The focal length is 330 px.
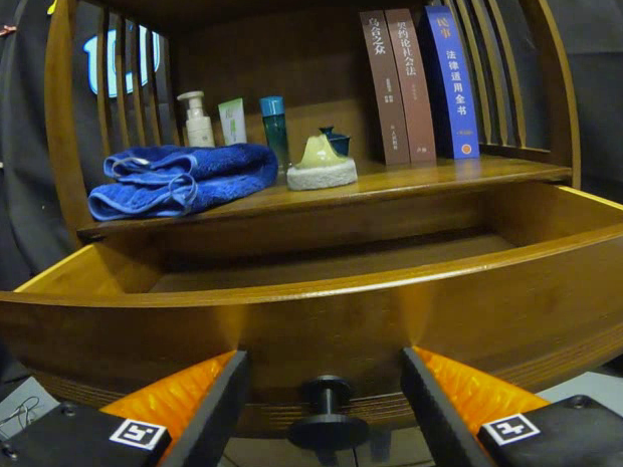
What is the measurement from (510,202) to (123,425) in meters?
0.416

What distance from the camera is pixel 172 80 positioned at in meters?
0.539

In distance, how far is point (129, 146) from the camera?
1.316 feet

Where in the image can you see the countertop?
(438,176)

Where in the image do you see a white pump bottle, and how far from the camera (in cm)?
(195,120), 49.5 cm

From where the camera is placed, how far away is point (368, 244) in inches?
17.06

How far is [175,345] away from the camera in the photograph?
14.4 centimetres

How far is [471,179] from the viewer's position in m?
0.263

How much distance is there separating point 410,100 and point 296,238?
268 millimetres

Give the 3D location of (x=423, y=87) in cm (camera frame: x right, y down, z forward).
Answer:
(15.3, -23.0, 39.3)

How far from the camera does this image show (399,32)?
0.370 meters

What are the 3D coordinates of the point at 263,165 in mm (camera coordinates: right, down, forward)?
(-59, -95, 390)

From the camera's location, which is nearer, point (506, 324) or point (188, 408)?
point (188, 408)

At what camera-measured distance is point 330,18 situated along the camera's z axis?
503 mm

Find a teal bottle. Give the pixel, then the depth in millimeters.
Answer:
[274, 129], 499 millimeters

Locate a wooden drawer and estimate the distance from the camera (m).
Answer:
(478,309), 0.133 m

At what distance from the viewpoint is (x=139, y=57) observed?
406mm

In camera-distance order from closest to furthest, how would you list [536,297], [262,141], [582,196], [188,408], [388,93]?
[188,408], [536,297], [582,196], [388,93], [262,141]

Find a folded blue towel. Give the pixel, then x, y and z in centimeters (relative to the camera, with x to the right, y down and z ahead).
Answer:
(182, 180), at (-12.6, -5.8, 29.9)

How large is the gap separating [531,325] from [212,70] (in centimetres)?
66.4

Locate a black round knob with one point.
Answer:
(329, 417)

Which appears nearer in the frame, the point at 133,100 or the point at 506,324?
the point at 506,324

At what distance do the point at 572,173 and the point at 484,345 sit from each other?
0.239 metres
